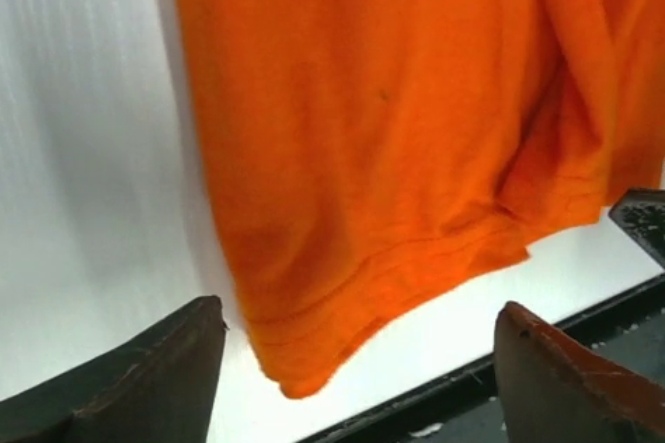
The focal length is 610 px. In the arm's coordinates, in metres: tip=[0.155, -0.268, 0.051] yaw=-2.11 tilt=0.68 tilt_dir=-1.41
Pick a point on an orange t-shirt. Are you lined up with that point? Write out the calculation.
Orange t-shirt: pixel (435, 42)
Where the gripper would land if lowered vertically: (302, 272)
Offset right in the picture ≈ 0.052 m
Offset up in the picture ≈ 0.057 m
Picture right, in the arm's axes = (cos(yaw), sin(yaw)) = (cos(-2.11), sin(-2.11)) = (-0.513, -0.858)
Picture up, in the arm's axes = (-sin(yaw), cos(yaw)) = (0.858, -0.513)
Move = offset right × picture right + offset up × picture up = 0.052 × (-0.513, -0.858) + 0.057 × (0.858, -0.513) = (0.022, -0.074) m
New position = tip + move = (0.155, -0.268) + (0.022, -0.074) = (0.177, -0.342) m
Distance to move = √(0.022² + (-0.074)²) = 0.077 m
Lined up (within 0.02 m)? 0.077 ≥ 0.02, so no
